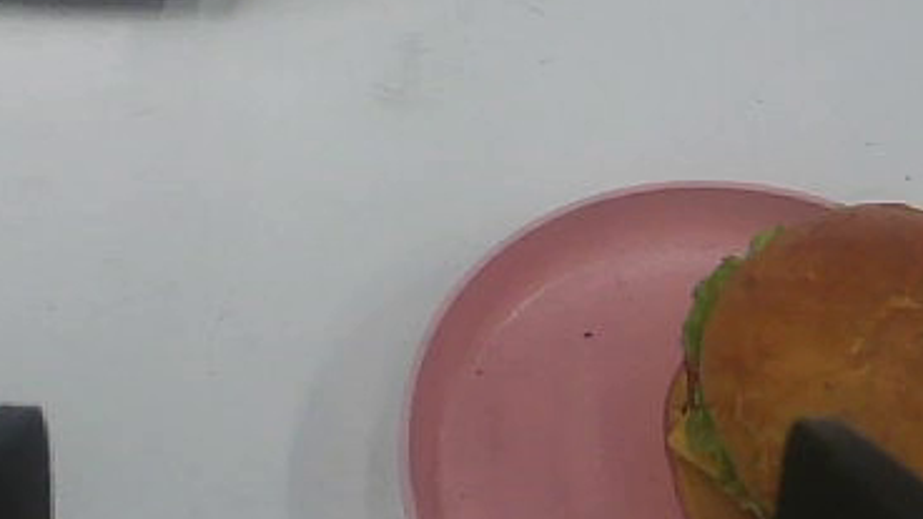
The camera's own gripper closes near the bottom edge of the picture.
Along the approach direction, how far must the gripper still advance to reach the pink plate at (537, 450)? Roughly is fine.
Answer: Approx. 23cm.
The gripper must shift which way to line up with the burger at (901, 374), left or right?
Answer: Right.
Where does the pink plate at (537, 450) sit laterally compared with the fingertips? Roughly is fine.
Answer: Right 4cm.
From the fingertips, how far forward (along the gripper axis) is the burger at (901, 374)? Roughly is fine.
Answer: Approx. 15cm.
